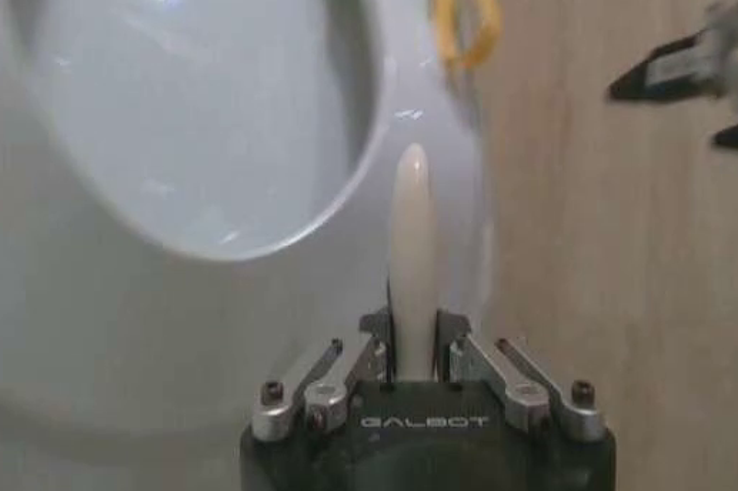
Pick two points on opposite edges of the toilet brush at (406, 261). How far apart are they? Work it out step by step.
True size ≈ 1.8 cm
Endpoints: (390, 261), (436, 261)
Apparent size = 436 − 390 = 46 px
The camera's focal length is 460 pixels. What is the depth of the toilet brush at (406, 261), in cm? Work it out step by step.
Depth = focal length × true size ÷ apparent size = 460 × 1.8 ÷ 46 = 18.0 cm
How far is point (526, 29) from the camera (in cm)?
71.4
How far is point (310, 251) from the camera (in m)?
0.253
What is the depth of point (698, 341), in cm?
51.7
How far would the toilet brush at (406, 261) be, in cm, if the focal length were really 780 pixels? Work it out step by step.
Depth = focal length × true size ÷ apparent size = 780 × 1.8 ÷ 46 = 30.5 cm
